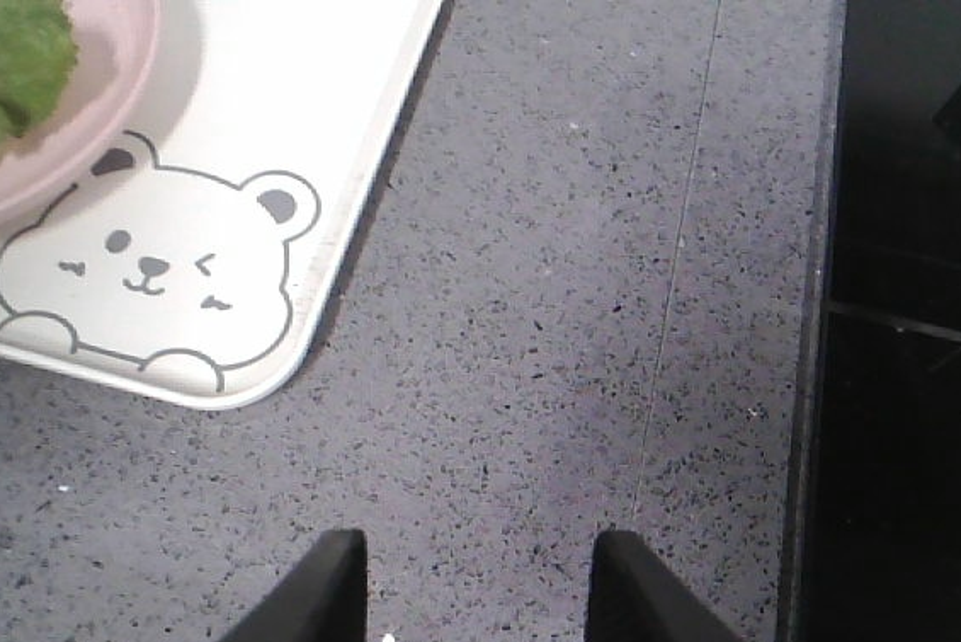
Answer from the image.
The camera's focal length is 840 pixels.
Q: Could you work out the 3D offset from the gripper's fingertips to the leaf? Three numbers please, in cm, along the camera axes: x right, y down, z forward.
A: (-18.3, -15.8, 20.6)
Q: x, y, z in cm of the bear drawing relative to the camera (x right, y down, z forward)?
A: (-12.8, -4.7, 32.9)
